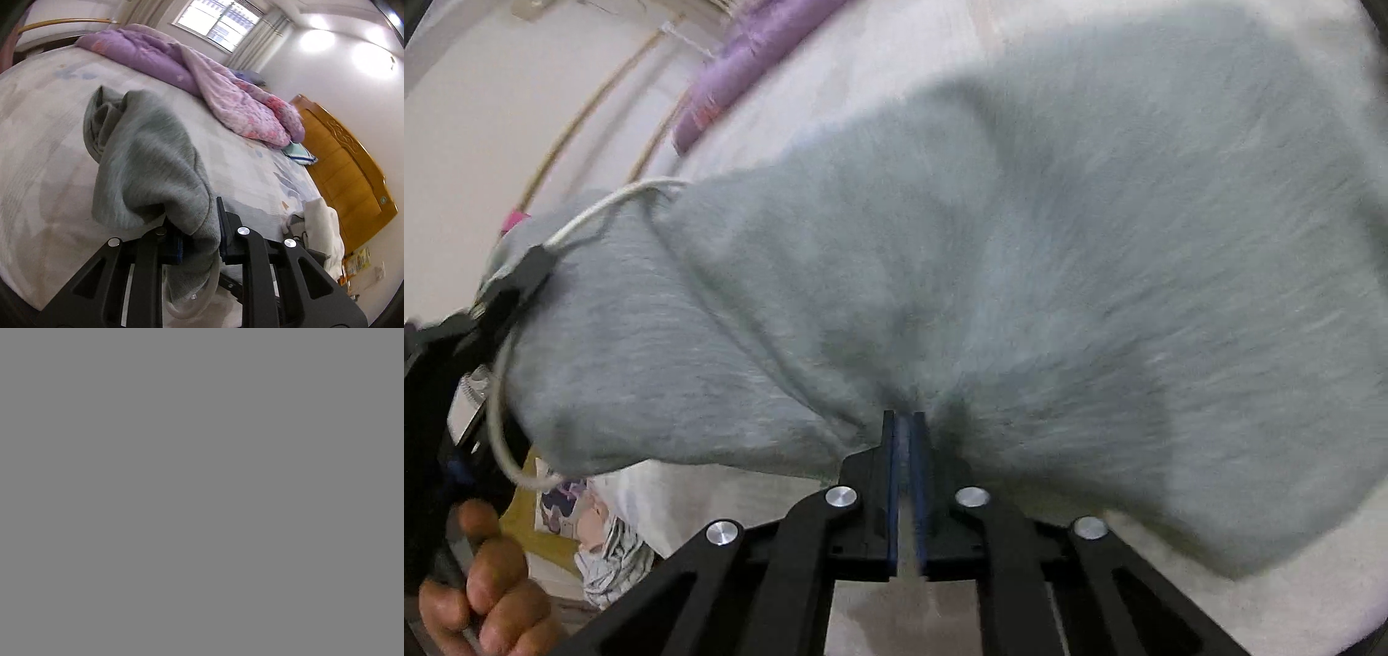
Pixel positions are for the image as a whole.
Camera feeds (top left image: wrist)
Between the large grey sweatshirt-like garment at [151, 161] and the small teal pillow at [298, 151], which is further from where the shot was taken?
I'd go with the small teal pillow.

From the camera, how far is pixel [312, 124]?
Depth: 123.3 centimetres.

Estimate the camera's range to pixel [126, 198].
8.0 centimetres, roughly.

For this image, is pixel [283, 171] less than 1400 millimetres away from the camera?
yes

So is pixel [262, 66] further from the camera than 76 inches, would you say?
yes

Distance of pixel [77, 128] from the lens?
It's roughly 24.2 centimetres from the lens.

